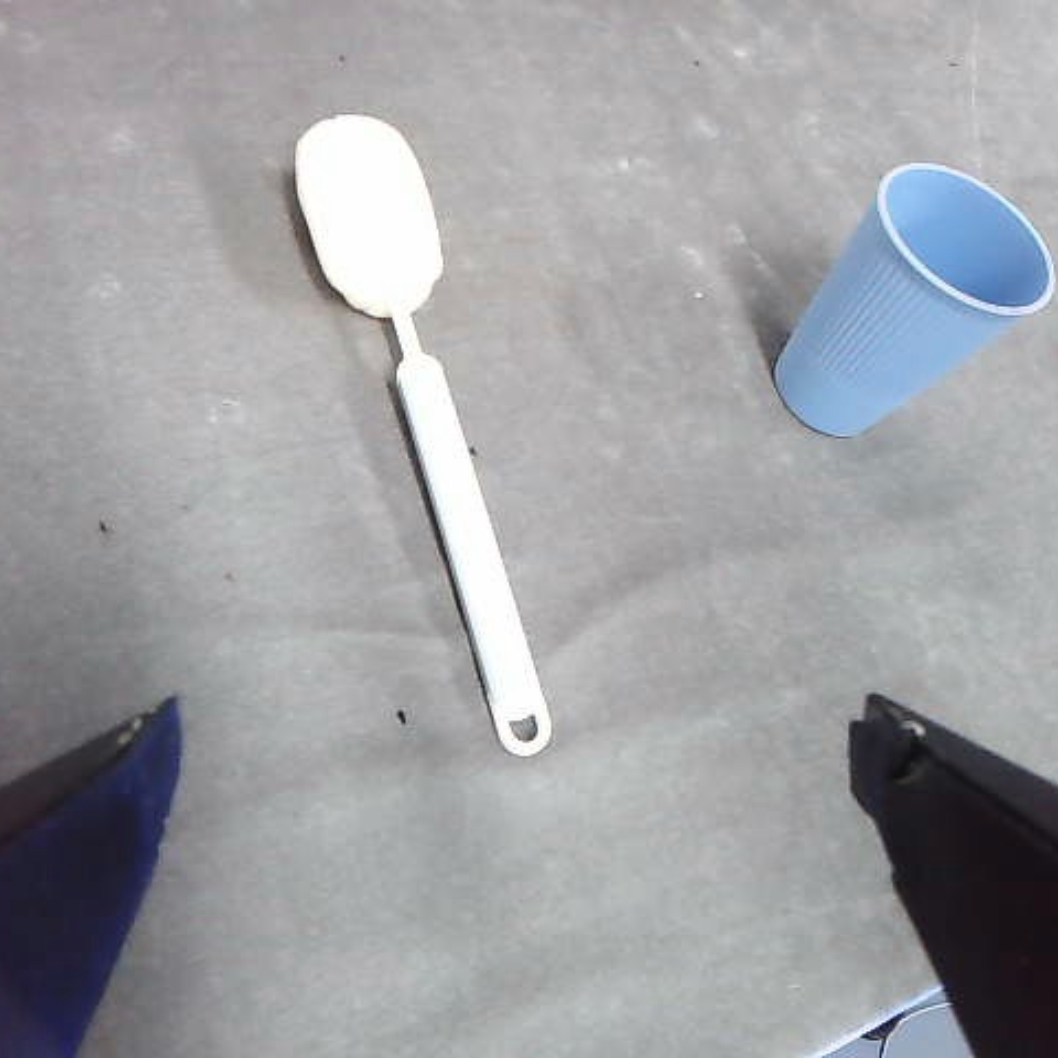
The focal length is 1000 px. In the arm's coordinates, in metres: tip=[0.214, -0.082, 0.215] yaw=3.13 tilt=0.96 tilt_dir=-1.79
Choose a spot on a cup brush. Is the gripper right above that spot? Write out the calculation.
Cup brush: at (441, 441)
Where the gripper would land: (326, 985)
Gap right in the picture ≈ 0.021 m
Gap up in the picture ≈ 0.191 m
Picture right, in the arm's axes = (cos(yaw), sin(yaw)) = (cos(3.13), sin(3.13)) = (-1.000, 0.012)
Picture up, in the arm's axes = (-sin(yaw), cos(yaw)) = (-0.012, -1.000)
Move = gap right · picture right + gap up · picture up = 0.021 · (-1.000, 0.012) + 0.191 · (-0.012, -1.000) = (-0.023, -0.191) m
Goal = tip + move = (0.214, -0.082) + (-0.023, -0.191) = (0.191, -0.273) m
Distance to move = √((-0.023)² + (-0.191)²) = 0.192 m
Lined up (within 0.02 m)? 0.192 ≥ 0.02, so no
